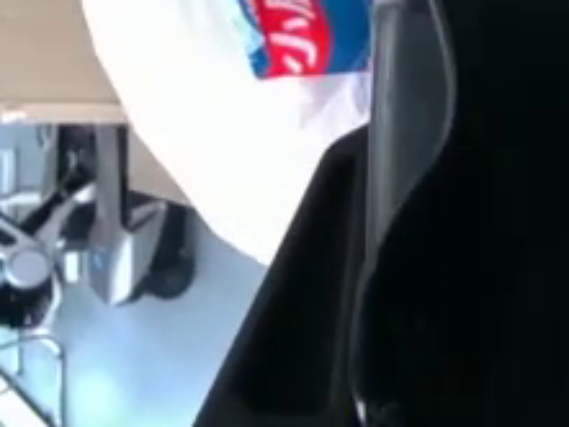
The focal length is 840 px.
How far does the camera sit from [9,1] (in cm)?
84.5

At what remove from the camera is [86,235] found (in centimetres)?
232.1

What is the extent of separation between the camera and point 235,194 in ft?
1.681

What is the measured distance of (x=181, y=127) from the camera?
50.7cm

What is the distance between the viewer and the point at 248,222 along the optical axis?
51.7cm

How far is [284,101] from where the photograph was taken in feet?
1.699
